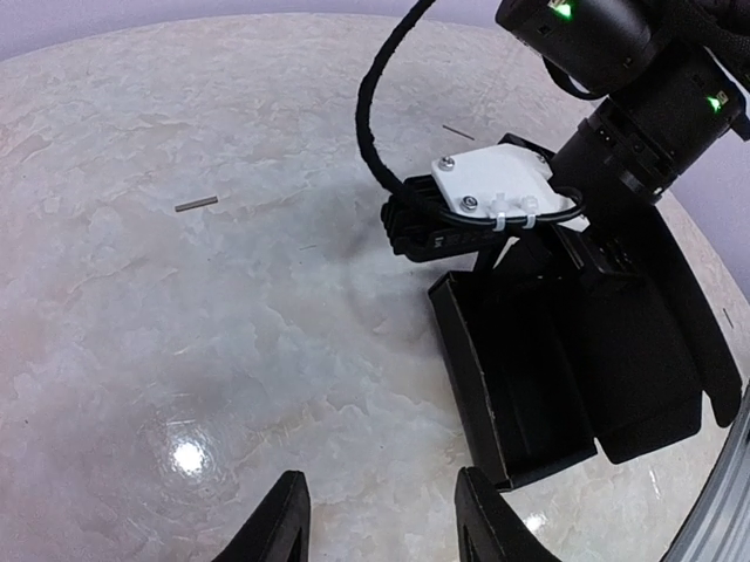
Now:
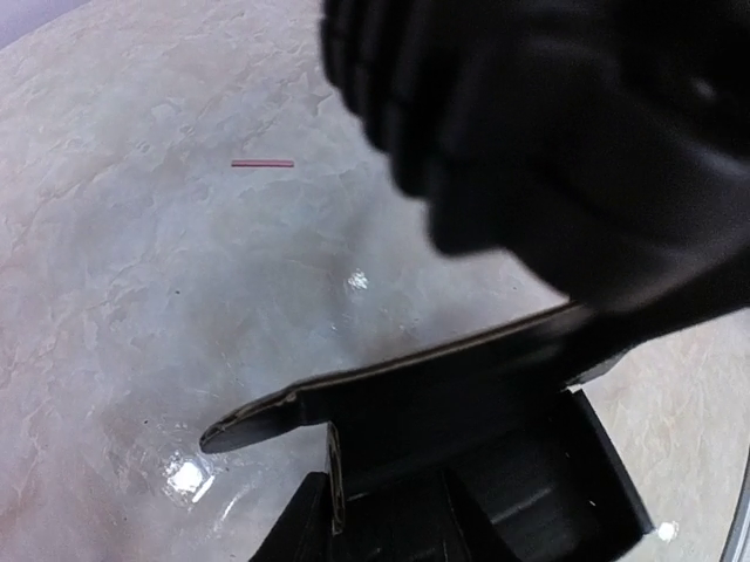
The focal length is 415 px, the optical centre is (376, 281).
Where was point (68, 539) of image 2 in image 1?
[308, 228]
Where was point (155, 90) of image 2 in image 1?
[401, 78]
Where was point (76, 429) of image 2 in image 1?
[339, 186]
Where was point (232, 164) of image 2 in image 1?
[443, 126]
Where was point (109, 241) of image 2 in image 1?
[375, 127]
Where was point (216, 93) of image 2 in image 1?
[435, 93]
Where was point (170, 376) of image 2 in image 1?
hidden
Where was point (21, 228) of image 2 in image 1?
[319, 100]
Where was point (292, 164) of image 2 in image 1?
[473, 139]
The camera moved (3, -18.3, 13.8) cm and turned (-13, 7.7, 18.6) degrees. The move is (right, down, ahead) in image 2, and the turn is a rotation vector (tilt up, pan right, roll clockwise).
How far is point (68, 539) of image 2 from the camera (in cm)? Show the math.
Same point in image 1: (308, 228)
Lens distortion: too large to triangulate
Estimated depth ≈ 11.7 cm
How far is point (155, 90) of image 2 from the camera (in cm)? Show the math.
Same point in image 1: (401, 78)
Lens distortion: too large to triangulate
Estimated depth ≈ 22.4 cm
